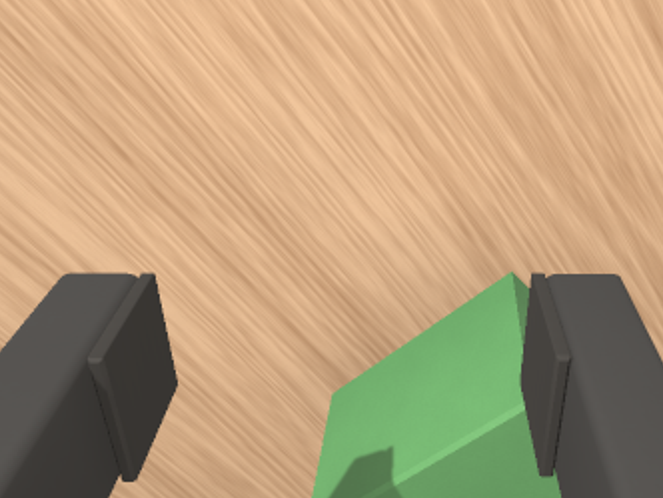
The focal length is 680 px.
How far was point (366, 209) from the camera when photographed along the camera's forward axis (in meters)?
0.196

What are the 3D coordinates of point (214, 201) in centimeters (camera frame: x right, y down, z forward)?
(-3.2, -1.4, 20.2)

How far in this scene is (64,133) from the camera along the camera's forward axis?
19.7 cm

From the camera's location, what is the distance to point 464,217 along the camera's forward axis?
0.633ft

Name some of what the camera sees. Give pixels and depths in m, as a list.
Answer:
- block (440, 459): 0.170 m

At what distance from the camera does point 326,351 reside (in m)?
0.228

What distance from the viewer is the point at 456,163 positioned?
184mm

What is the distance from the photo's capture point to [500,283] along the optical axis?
20.0 centimetres

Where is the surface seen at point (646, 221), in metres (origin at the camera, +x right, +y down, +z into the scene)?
(0.090, -0.008, 0.185)

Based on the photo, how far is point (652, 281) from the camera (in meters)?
0.195

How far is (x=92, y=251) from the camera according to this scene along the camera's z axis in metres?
0.218
